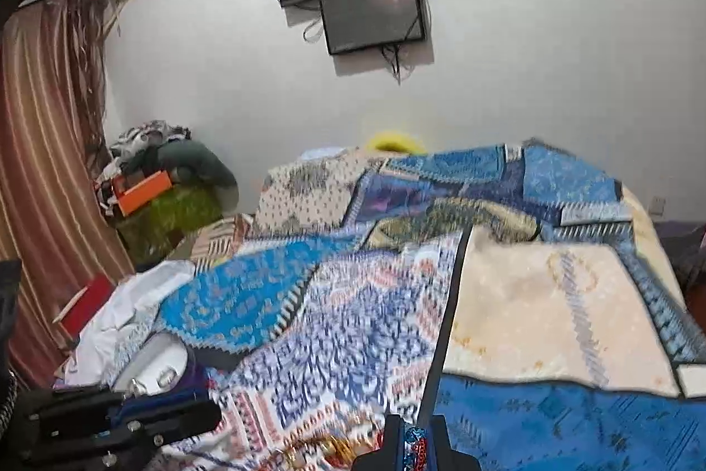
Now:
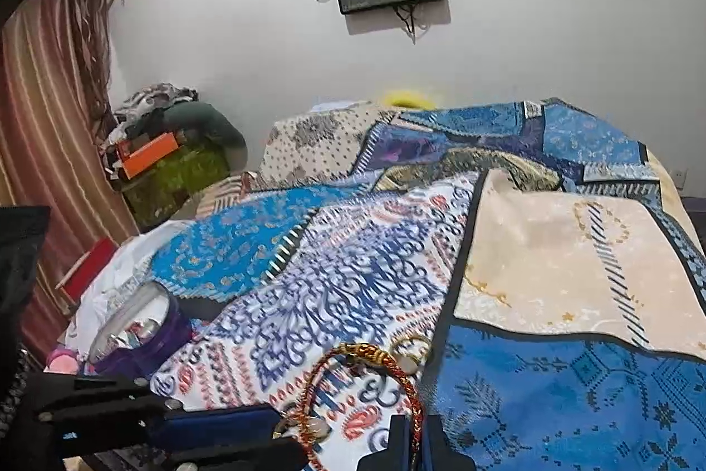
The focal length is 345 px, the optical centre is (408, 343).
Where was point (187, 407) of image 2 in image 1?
[218, 446]
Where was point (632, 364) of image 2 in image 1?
[590, 402]
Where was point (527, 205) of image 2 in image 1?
[506, 262]
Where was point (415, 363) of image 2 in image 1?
[412, 406]
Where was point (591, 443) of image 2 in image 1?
[557, 464]
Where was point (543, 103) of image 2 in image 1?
[523, 145]
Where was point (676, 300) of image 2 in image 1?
[637, 341]
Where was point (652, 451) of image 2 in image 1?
[609, 469]
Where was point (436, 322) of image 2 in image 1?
[428, 374]
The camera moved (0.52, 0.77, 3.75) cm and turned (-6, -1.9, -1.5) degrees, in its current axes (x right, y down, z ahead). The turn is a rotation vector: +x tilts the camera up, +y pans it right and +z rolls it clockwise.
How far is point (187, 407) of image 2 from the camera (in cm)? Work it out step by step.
Match in image 1: (218, 446)
Lens distortion: too large to triangulate
Depth by eye ~ 15.1 cm
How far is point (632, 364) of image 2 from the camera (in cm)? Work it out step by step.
Match in image 1: (590, 402)
Lens distortion: too large to triangulate
Depth by eye ~ 13.3 cm
